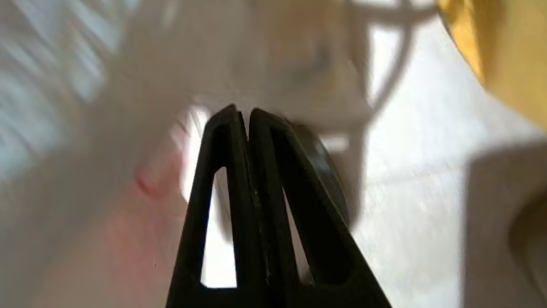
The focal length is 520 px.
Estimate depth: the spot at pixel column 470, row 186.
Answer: 42.1 cm
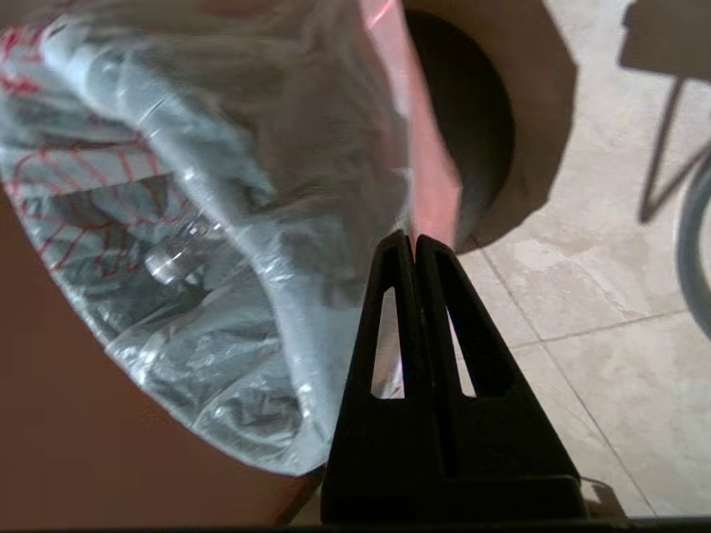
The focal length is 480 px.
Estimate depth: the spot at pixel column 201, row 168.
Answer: 14.7 cm
